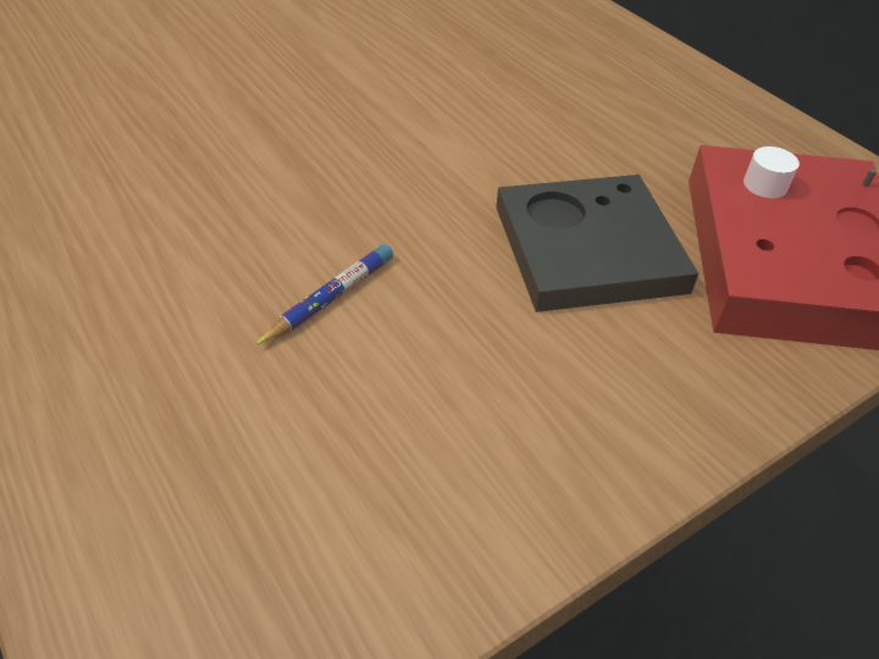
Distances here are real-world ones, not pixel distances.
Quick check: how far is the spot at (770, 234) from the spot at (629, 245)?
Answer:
8 cm.
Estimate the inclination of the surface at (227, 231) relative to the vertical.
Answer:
90°.
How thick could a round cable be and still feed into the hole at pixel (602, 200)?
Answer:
1 cm.
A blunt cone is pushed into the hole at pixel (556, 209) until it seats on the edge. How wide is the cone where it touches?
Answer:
4 cm.
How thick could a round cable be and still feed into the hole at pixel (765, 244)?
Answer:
1 cm.
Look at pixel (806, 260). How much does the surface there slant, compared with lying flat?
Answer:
0°.
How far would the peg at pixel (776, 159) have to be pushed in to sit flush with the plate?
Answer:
2 cm.
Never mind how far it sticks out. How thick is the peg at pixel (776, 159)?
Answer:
3 cm.
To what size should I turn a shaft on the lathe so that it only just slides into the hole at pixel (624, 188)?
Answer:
1 cm.
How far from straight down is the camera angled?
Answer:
43°.
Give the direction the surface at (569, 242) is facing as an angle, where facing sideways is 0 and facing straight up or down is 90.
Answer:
90°.
